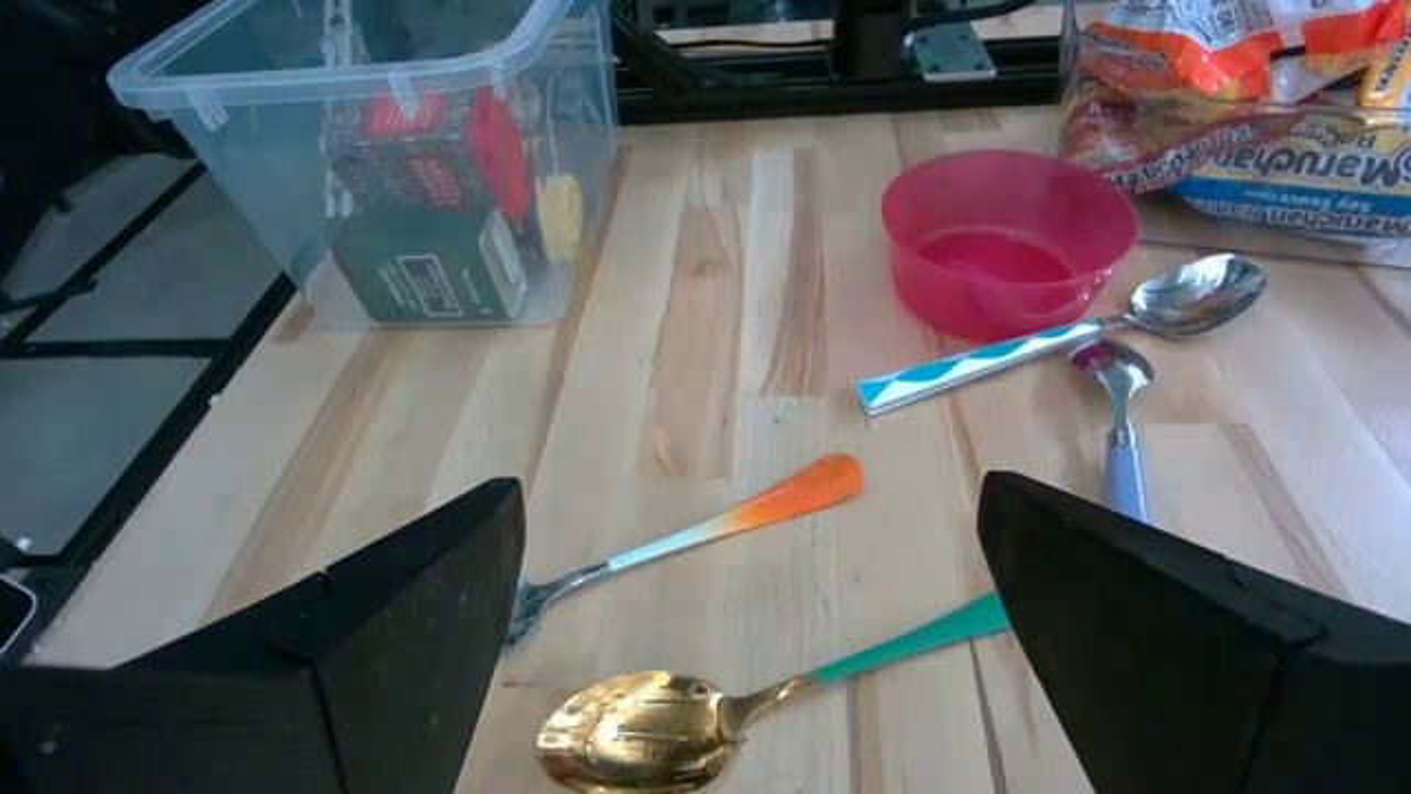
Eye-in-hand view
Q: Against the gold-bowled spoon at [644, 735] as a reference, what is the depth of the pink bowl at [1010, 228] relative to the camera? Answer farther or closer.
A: Farther
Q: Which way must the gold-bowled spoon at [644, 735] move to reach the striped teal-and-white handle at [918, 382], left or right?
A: Right
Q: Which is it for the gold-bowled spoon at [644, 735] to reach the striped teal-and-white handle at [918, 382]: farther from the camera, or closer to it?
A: Farther
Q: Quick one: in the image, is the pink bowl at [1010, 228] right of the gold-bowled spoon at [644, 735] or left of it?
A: Right
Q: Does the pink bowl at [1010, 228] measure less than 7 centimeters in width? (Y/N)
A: N
